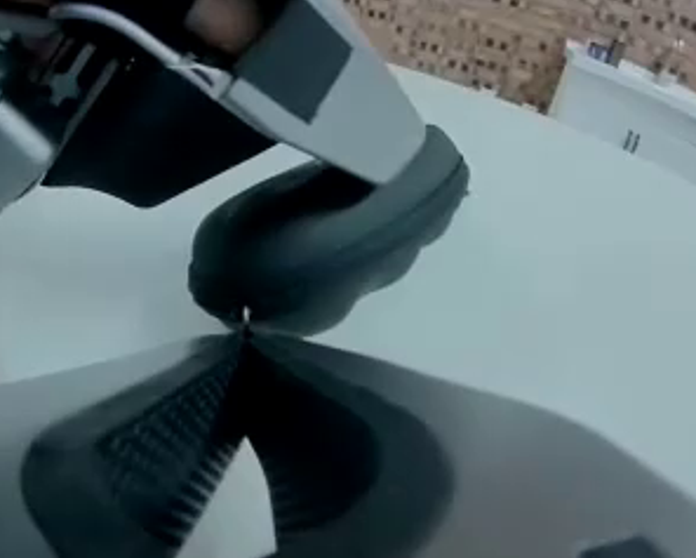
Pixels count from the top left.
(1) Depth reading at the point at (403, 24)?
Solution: Around 177 centimetres
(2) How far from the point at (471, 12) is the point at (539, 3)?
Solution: Around 36 centimetres
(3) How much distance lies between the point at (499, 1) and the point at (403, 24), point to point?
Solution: Around 56 centimetres
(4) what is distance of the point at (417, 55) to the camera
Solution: Around 186 centimetres
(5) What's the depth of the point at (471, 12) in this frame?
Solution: Around 159 centimetres
